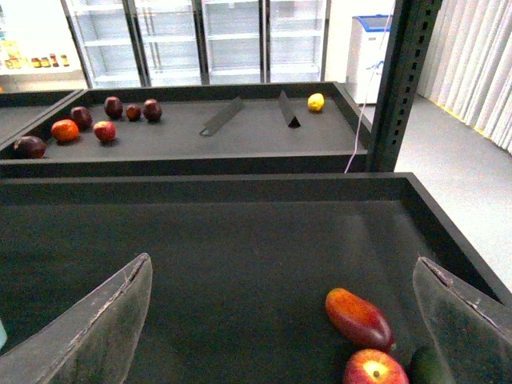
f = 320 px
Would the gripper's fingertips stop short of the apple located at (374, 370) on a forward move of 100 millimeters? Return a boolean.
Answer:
True
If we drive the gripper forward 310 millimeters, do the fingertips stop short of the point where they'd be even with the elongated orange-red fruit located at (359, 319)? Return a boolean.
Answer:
False
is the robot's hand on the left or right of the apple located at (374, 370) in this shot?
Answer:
Left
